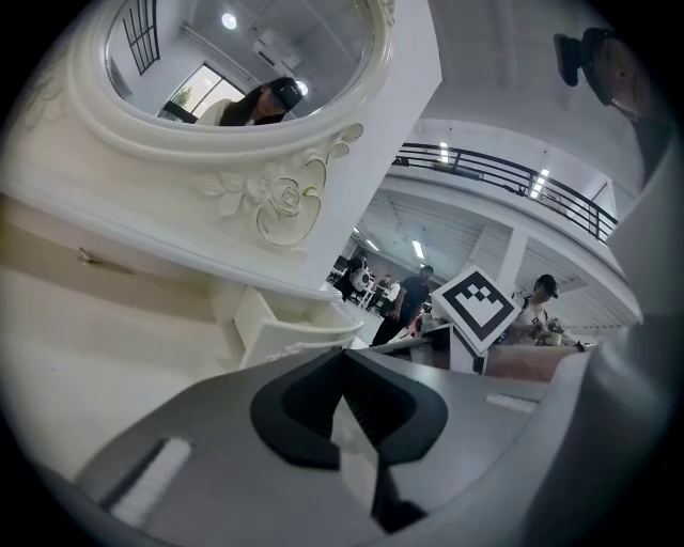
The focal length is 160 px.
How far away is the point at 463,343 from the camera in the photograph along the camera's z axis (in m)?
0.10

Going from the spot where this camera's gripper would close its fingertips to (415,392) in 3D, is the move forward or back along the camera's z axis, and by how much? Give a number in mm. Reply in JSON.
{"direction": "back", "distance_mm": 56}

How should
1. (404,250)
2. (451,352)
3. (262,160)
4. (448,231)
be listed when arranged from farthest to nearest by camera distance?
(404,250)
(448,231)
(262,160)
(451,352)

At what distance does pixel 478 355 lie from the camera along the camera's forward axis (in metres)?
0.09

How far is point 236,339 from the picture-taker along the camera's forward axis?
6.73 inches

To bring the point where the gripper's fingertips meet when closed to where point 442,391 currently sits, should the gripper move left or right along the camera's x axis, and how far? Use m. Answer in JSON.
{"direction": "right", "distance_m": 0.035}

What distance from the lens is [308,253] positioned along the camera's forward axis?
0.39 metres

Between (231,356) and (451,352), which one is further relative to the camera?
(231,356)

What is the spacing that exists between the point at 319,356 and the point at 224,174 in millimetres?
253

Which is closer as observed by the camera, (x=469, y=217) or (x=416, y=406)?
(x=416, y=406)

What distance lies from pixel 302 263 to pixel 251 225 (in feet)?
0.47

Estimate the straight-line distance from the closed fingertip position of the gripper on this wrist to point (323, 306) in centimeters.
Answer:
16.3

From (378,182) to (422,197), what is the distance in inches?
93.17

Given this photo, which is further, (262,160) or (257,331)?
(262,160)

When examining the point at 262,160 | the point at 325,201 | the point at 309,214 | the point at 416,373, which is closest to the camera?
the point at 416,373

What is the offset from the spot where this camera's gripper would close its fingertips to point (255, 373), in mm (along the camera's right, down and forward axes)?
(-50, -3, -44)

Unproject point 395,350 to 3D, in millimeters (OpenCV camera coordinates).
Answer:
(48, 70, 130)

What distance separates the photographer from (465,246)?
3055mm

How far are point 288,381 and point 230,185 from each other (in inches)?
9.98

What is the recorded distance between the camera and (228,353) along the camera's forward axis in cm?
14.9

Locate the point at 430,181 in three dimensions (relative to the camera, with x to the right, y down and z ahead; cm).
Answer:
(144.5, -148.9, 224.5)

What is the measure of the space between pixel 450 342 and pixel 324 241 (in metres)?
0.37

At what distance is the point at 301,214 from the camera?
0.968ft

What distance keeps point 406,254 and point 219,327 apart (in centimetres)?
476.7

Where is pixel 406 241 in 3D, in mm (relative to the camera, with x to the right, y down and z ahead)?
(1786, -823, 4233)

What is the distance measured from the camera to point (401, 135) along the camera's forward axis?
0.45 meters

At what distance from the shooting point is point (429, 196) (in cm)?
225.9
